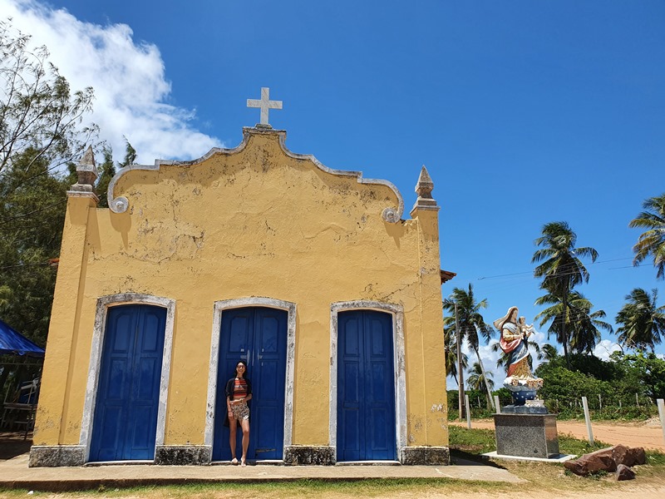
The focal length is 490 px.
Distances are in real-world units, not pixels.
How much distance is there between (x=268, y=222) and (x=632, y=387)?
19.8 metres

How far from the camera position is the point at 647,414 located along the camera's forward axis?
1845cm

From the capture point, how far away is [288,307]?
26.9ft

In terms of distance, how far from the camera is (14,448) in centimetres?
944

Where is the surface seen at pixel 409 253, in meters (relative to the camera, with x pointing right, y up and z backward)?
(1.38, -0.07, -8.77)

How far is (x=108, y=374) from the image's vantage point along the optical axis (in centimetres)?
788

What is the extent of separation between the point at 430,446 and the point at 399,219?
389 centimetres

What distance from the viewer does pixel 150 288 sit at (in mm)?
8133

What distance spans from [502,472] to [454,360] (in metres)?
32.0

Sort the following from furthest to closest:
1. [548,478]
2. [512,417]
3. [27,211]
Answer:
[27,211] > [512,417] > [548,478]

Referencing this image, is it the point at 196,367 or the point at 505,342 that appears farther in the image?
the point at 505,342

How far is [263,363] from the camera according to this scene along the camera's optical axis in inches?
320

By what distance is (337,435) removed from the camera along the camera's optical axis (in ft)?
26.2

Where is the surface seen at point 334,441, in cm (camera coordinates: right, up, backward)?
(3, -307, -780)

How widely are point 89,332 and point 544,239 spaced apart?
29.1 metres

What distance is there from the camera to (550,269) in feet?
99.4

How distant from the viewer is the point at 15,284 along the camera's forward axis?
14656mm

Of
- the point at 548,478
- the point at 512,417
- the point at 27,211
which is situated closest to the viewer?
the point at 548,478

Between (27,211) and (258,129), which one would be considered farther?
(27,211)

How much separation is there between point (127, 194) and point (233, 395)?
3.94 m

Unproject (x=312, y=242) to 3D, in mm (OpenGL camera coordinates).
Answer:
(-360, 125, -8617)

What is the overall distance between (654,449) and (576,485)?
15.7 feet

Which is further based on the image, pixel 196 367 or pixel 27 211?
pixel 27 211
